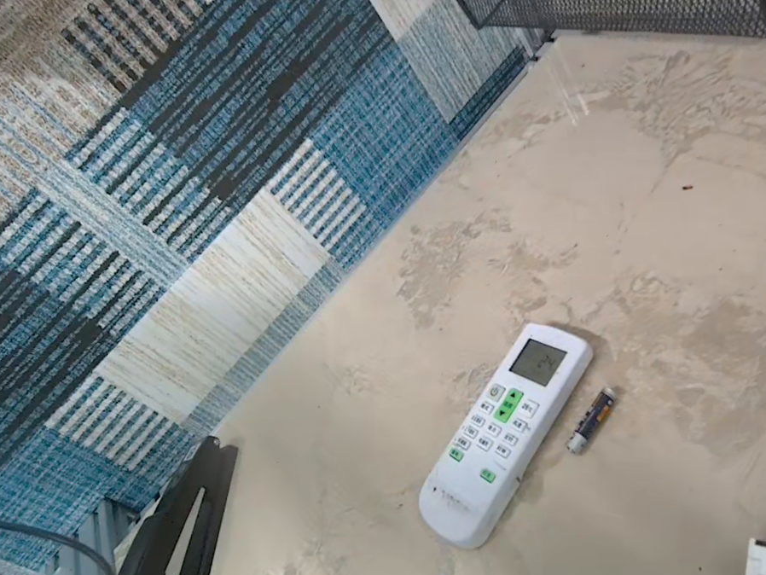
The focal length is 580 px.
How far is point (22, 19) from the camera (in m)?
0.48
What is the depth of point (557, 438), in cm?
36.7
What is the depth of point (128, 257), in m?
0.58
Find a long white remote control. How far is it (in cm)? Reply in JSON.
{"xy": [472, 481], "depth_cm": 36.1}
